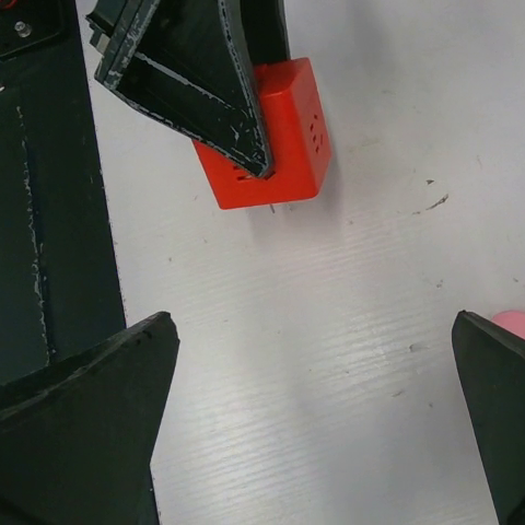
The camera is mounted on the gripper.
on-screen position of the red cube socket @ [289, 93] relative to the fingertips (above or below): Above.
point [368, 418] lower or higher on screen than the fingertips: Lower.
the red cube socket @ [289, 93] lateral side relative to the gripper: Left.
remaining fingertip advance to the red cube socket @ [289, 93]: 0.12 meters.
